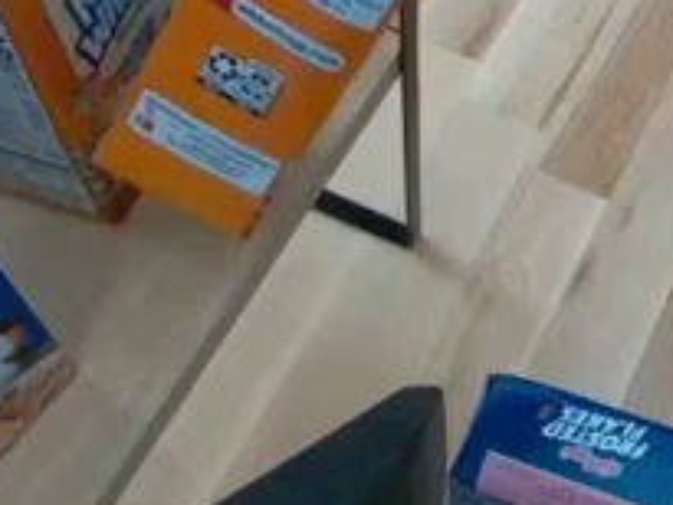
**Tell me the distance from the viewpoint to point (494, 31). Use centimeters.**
about 54.9 centimeters

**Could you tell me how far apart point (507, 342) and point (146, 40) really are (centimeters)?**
about 22.6 centimeters

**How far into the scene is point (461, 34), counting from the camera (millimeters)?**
about 550 millimeters

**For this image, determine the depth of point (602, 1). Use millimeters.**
about 554 millimeters

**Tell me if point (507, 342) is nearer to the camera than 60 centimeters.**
yes

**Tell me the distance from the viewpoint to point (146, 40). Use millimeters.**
about 308 millimeters

